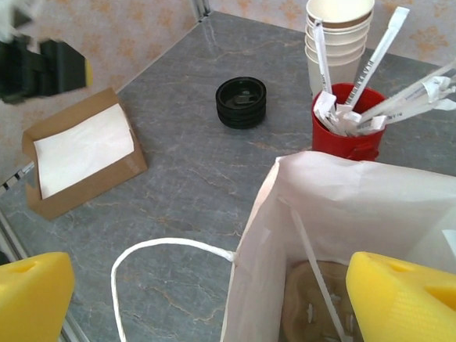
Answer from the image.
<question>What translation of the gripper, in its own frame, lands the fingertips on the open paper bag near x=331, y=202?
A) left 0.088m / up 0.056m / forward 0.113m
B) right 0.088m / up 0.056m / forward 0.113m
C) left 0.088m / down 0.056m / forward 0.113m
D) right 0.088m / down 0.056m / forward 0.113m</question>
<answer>D</answer>
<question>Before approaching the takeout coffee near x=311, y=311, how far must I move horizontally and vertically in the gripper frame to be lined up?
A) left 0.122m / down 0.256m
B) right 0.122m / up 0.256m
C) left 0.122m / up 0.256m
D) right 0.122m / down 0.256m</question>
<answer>D</answer>
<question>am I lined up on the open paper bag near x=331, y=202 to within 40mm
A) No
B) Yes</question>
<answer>A</answer>
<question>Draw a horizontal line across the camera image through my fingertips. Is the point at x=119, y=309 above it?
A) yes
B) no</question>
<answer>B</answer>
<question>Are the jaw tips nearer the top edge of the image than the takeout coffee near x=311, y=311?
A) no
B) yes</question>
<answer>B</answer>
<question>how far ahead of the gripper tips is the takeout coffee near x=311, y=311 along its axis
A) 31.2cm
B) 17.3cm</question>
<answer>B</answer>
